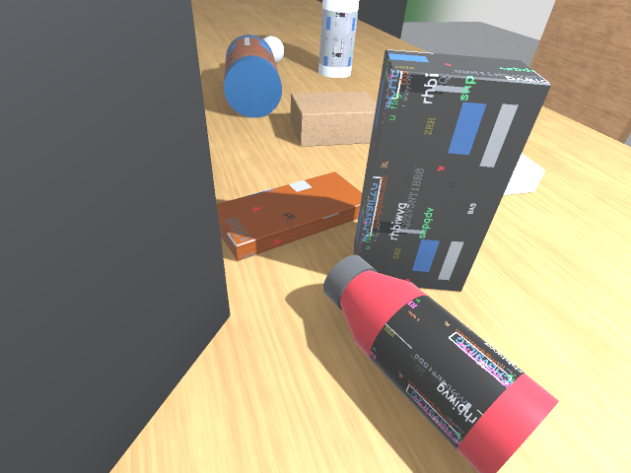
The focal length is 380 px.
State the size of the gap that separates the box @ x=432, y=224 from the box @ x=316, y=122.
About 0.160 m
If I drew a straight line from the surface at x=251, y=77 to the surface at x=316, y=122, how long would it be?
About 0.099 m
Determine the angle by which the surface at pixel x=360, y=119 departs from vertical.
About 0 deg
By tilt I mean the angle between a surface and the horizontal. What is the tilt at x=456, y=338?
About 2 deg
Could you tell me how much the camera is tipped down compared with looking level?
About 39 deg
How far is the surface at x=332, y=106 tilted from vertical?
About 90 deg
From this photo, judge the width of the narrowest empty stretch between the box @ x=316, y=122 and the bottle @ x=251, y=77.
About 0.018 m
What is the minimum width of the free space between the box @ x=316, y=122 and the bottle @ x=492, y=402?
About 0.204 m
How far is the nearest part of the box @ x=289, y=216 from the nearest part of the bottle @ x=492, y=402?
About 0.062 m
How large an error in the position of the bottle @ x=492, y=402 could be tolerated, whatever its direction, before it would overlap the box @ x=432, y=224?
About 0.007 m
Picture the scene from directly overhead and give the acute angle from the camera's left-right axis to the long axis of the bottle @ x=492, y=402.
About 53 deg
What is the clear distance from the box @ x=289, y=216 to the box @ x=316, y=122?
About 0.077 m
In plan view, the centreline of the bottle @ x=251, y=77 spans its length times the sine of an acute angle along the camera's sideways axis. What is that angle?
About 12 deg
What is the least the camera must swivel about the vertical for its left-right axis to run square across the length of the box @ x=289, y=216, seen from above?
About 55 deg
